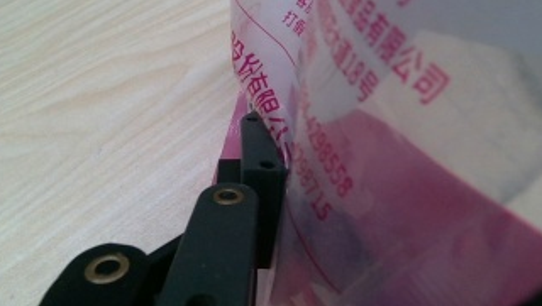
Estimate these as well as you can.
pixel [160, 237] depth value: 128 millimetres
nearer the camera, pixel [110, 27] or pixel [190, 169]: pixel [190, 169]
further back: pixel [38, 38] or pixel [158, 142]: pixel [38, 38]
